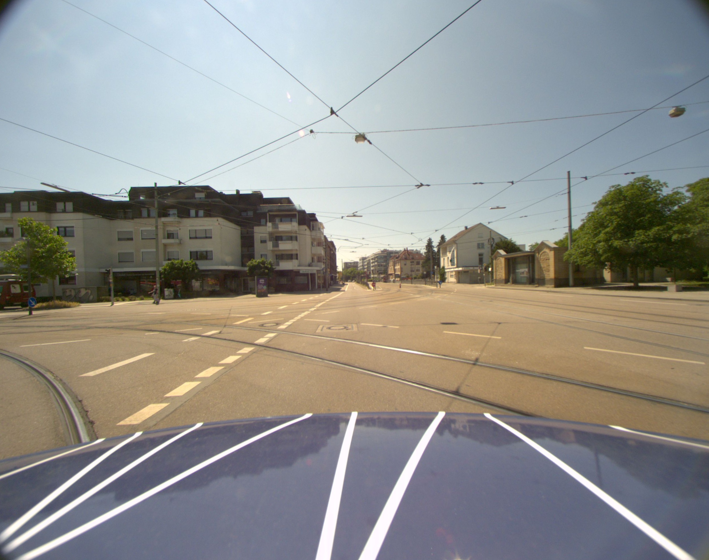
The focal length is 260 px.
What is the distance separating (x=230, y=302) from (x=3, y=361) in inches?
670

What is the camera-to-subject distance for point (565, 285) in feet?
92.8

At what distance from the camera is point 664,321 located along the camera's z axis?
8.99 metres

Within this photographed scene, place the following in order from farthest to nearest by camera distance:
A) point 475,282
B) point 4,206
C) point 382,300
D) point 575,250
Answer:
point 475,282 > point 4,206 > point 575,250 > point 382,300

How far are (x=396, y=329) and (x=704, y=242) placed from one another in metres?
28.0

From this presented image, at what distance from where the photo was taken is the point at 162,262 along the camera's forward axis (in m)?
32.9

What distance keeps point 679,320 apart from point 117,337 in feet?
63.4

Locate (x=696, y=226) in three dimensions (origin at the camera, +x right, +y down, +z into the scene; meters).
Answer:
(25.29, -3.96, 19.09)

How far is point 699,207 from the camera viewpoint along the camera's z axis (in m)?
23.4

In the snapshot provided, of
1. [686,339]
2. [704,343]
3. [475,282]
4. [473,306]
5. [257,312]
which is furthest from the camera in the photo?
[475,282]

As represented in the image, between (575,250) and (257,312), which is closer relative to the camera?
(257,312)

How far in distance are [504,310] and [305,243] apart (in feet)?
104

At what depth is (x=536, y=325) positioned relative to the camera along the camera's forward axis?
8923mm

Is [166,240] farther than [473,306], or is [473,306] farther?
[166,240]

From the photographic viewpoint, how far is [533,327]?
851 centimetres

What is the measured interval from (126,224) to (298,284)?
22926mm

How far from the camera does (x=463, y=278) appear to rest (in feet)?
172

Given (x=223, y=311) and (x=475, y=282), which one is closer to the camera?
(x=223, y=311)

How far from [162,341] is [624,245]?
30868mm

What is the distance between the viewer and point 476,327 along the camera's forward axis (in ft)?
28.2

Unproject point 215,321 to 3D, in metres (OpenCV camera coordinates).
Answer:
(-6.25, 1.86, 11.60)

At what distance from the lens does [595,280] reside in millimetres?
28302

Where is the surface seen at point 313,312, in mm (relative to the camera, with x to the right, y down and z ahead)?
(-2192, 1750, 13755)
